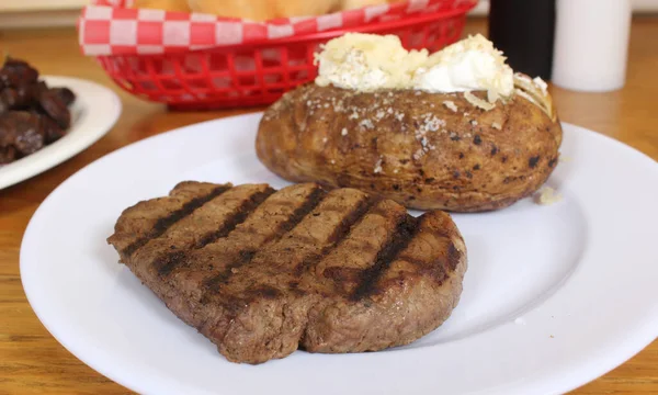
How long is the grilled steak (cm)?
It's about 13.1 centimeters long.
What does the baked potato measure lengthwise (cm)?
13.4 centimeters or so.
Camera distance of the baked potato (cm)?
Somewhere near 46.6 centimeters.
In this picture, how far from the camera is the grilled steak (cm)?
Estimated at 38.1 centimeters.
